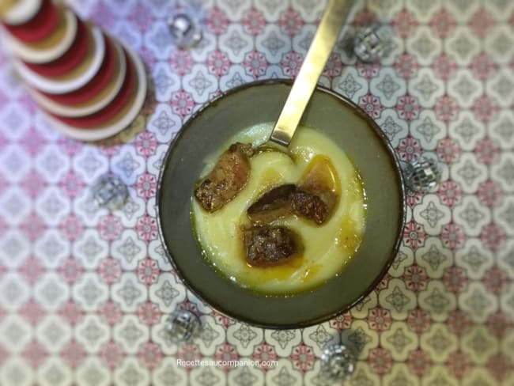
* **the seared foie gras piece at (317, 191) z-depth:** 46.7 centimetres
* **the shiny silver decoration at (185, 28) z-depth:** 50.8 centimetres
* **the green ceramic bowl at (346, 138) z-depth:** 46.8 centimetres
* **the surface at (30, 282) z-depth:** 50.9 centimetres
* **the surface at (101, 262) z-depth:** 50.4 centimetres
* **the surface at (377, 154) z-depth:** 45.7 centimetres
